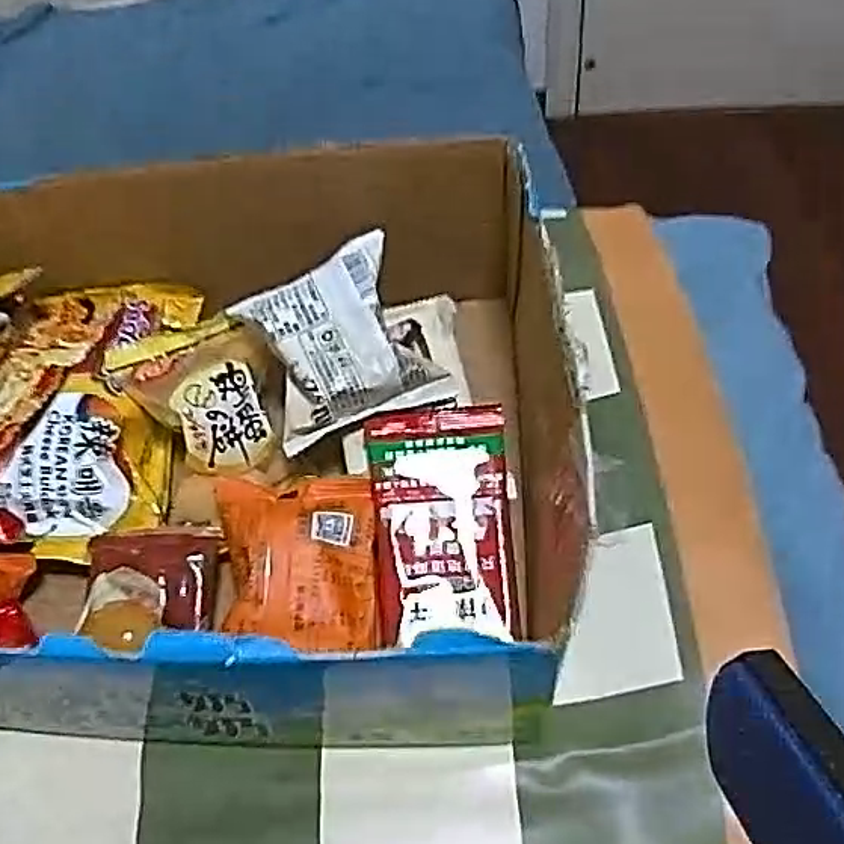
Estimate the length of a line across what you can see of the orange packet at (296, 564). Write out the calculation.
Actual span ~ 6.1 cm
Opposite edges: (227, 568), (378, 561)
Span in the image = sqrt((378 - 227)**2 + (568 - 561)**2) = 151 px
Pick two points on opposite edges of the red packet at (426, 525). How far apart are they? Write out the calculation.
Actual span ~ 5.4 cm
Opposite edges: (378, 530), (510, 519)
Span in the image = sqrt((510 - 378)**2 + (530 - 519)**2) = 132 px
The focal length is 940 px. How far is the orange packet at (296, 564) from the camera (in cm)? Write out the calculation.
Distance from the camera = focal length * actual span / span in the image = 940 * 6.1 / 151 = 38.0 cm
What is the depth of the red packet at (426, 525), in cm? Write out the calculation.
Distance from the camera = focal length * actual span / span in the image = 940 * 5.4 / 132 = 38.5 cm
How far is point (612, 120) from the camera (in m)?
1.910
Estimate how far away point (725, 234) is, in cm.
53.9
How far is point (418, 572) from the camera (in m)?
0.366
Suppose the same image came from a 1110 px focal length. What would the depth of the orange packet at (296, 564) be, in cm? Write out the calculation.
Distance from the camera = focal length * actual span / span in the image = 1110 * 6.1 / 151 = 44.8 cm
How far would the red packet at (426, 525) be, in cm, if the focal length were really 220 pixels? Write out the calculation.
Distance from the camera = focal length * actual span / span in the image = 220 * 5.4 / 132 = 9.0 cm
